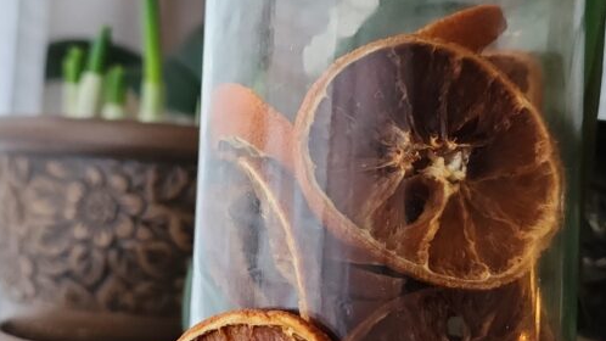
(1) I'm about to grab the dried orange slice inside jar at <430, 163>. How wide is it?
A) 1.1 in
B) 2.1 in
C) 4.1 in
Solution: B) 2.1 in
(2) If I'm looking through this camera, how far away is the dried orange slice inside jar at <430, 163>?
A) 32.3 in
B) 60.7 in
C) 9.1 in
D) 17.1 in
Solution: C) 9.1 in
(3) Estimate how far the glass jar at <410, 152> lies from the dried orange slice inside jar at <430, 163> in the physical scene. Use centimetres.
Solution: 0.4 cm
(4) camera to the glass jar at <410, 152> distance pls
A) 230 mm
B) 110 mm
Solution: A) 230 mm
